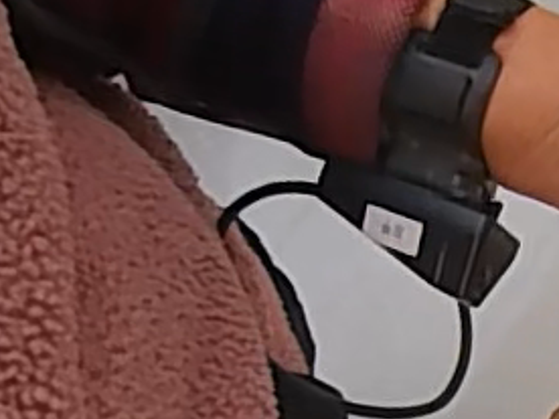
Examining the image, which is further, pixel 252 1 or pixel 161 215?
pixel 252 1

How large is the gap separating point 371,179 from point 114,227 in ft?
0.363

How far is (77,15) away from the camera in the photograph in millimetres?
300

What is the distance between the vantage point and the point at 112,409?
0.813 ft

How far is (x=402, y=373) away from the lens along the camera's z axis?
129.8 cm

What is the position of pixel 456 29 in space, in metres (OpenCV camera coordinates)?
(0.054, -0.054, 0.337)

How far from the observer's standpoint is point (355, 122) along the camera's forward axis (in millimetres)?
364

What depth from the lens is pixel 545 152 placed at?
330mm

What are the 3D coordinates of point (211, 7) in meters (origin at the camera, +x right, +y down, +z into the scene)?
(-0.021, -0.063, 0.357)

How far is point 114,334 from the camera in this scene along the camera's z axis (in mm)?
260

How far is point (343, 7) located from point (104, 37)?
7.3 centimetres

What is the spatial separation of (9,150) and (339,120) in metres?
0.164

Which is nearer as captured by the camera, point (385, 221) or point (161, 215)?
point (161, 215)

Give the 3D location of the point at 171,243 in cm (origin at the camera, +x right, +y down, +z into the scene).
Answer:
(-2.9, 0.9, 30.9)

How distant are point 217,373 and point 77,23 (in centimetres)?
10.2

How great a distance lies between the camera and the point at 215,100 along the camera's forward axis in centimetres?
38.2

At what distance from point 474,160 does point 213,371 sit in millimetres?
108

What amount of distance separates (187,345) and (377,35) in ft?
0.365

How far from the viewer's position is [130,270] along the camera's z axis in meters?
0.281

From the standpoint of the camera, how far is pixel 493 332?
126.2 cm
